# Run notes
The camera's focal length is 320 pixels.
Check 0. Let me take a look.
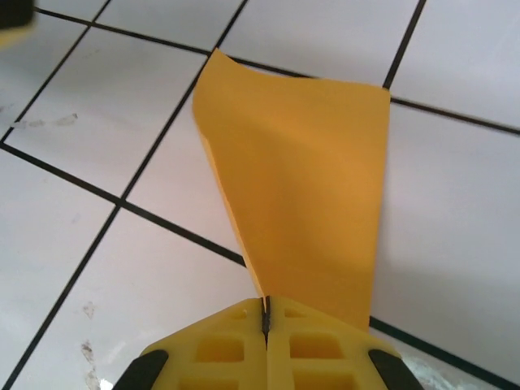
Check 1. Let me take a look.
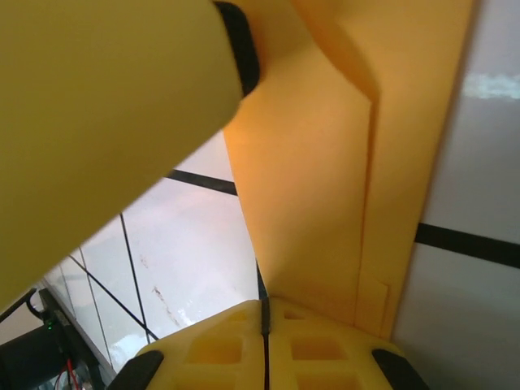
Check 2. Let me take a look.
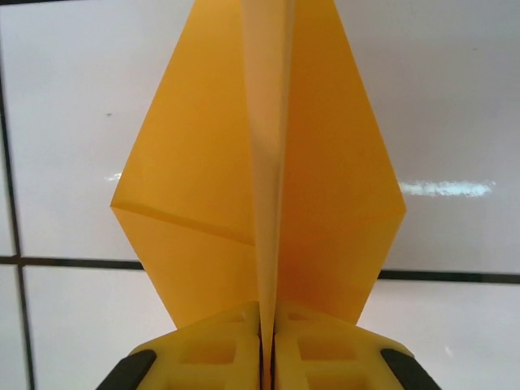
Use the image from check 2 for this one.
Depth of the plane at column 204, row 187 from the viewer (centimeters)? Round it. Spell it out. ten centimetres
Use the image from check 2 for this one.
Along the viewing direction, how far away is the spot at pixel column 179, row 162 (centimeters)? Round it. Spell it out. ten centimetres
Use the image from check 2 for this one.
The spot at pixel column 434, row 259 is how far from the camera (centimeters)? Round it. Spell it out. eleven centimetres
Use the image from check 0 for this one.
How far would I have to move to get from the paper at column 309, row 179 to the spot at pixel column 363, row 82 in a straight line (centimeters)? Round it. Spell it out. six centimetres
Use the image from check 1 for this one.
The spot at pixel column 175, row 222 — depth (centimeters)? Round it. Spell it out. twelve centimetres
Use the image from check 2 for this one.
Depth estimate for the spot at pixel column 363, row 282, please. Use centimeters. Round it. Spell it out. ten centimetres
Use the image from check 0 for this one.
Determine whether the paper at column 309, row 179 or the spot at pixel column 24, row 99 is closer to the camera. the paper at column 309, row 179
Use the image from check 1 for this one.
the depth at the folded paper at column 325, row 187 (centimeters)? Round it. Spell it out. seven centimetres
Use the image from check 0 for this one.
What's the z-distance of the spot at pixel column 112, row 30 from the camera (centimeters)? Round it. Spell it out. twenty-one centimetres
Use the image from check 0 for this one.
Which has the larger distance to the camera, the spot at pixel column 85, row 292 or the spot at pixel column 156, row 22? the spot at pixel column 156, row 22
